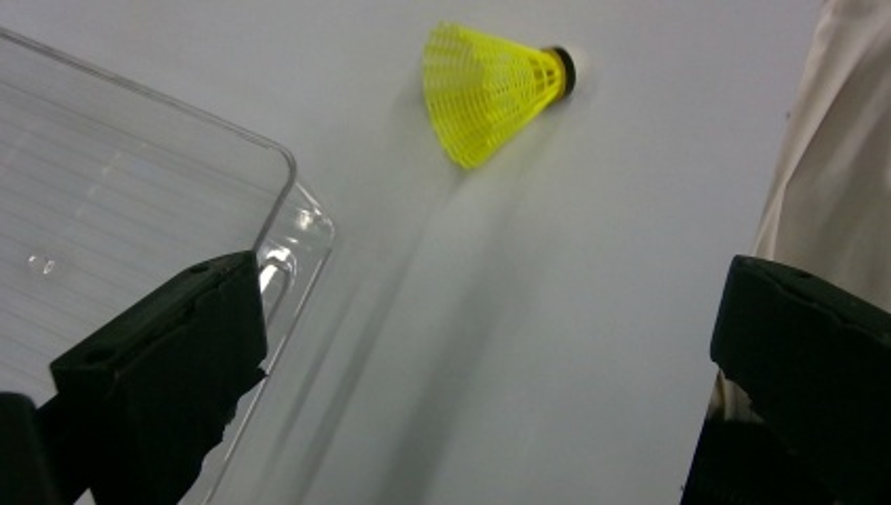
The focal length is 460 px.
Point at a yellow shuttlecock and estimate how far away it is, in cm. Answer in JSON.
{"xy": [499, 64], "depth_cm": 19.6}
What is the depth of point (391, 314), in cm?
22.0
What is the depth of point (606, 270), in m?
0.226
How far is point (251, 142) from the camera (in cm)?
23.9
